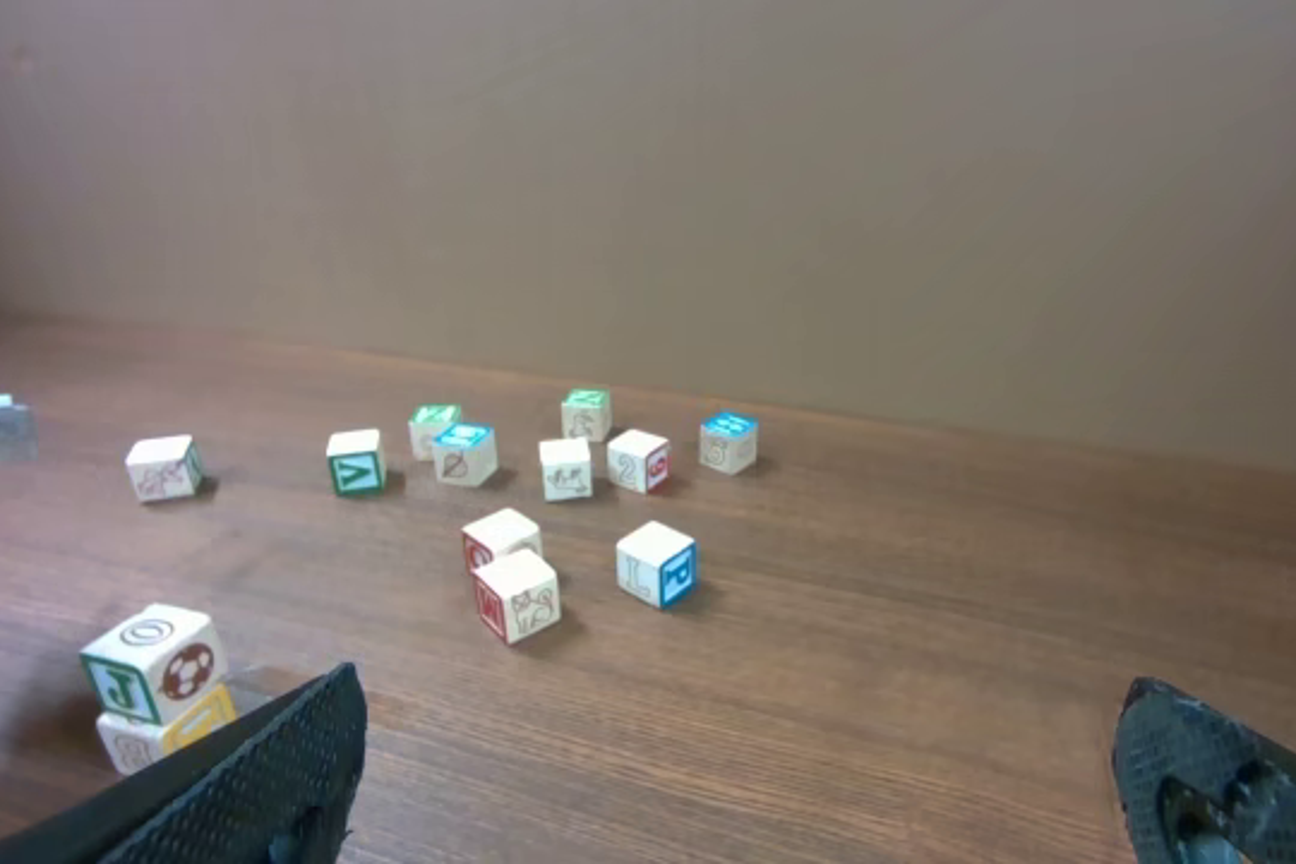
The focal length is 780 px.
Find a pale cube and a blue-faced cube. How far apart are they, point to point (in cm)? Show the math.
Pale cube: pixel (154, 661), depth ≈ 27.8 cm
Blue-faced cube: pixel (656, 550), depth ≈ 39.9 cm
Gap in the image plane ≈ 16.9 cm
Depth gap = 39.9 - 27.8 = 12.1 cm
Straight-line distance = √(gap in the image plane² + depth gap²) = √(16.9² + 12.1²) = 20.8 cm
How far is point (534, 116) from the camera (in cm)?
60.3
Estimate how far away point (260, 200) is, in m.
0.698
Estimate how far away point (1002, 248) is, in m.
0.557
